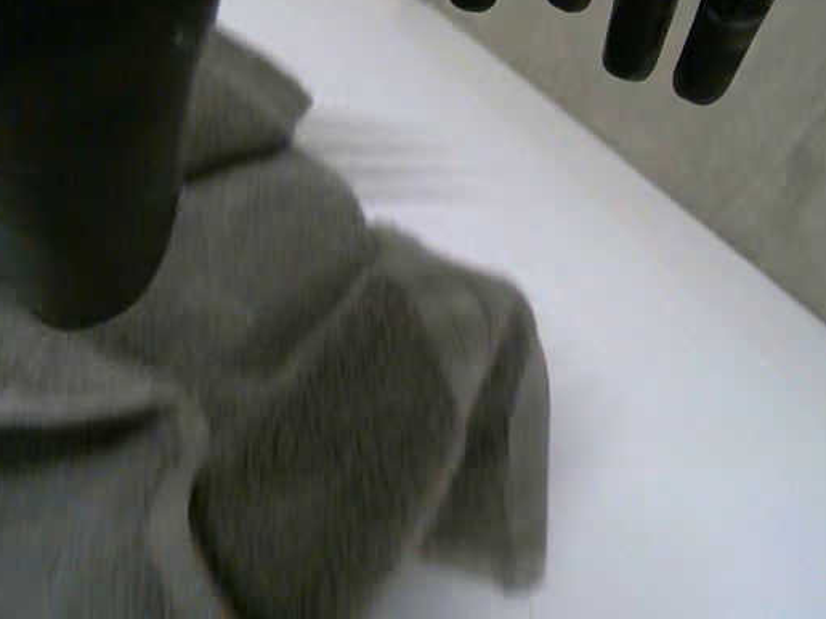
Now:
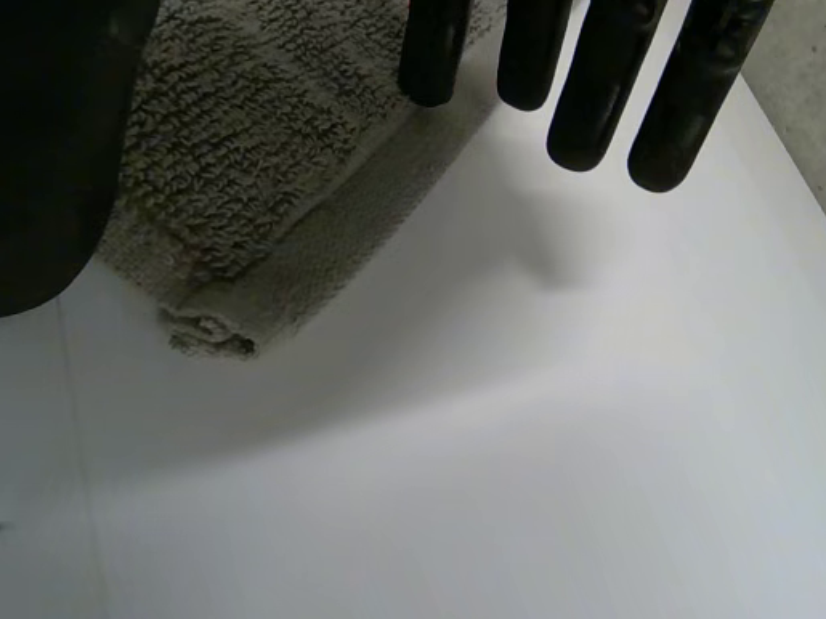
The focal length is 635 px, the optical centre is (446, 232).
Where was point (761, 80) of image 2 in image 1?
[805, 293]
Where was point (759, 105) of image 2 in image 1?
[812, 313]
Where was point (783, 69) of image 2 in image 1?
[820, 281]
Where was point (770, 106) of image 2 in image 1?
[823, 313]
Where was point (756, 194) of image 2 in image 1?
out of view
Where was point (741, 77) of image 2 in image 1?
[788, 296]
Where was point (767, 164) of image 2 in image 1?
out of view
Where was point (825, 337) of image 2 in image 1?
out of view
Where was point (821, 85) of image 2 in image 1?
out of view
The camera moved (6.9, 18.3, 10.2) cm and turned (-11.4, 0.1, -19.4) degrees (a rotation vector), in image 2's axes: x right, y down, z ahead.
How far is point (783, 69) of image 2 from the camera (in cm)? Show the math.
Match in image 1: (820, 281)
Lens distortion: small
Corrected for the turn = (820, 281) rotated by (11.4, -0.1, 19.4) degrees = (797, 277)
Disparity in y = 277 - 69 = 208 px
Pixels from centre = 277 - 232 = 45 px
Depth = (focal length * move down - pixels from centre * move ahead) / disparity = (635 * 18.3 - 45 * 10.2) / 208 = (11620.5 - 459) / 208 = 11161.5 / 208 = 53.7 cm
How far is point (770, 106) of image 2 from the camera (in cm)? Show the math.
Match in image 1: (823, 313)
Lens distortion: small
Corrected for the turn = (823, 313) rotated by (11.4, -0.1, 19.4) degrees = (786, 306)
Disparity in y = 306 - 106 = 200 px
Pixels from centre = 306 - 232 = 74 px
Depth = (focal length * move down - pixels from centre * move ahead) / disparity = (635 * 18.3 - 74 * 10.2) / 200 = (11620.5 - 754.8) / 200 = 10865.7 / 200 = 54.3 cm
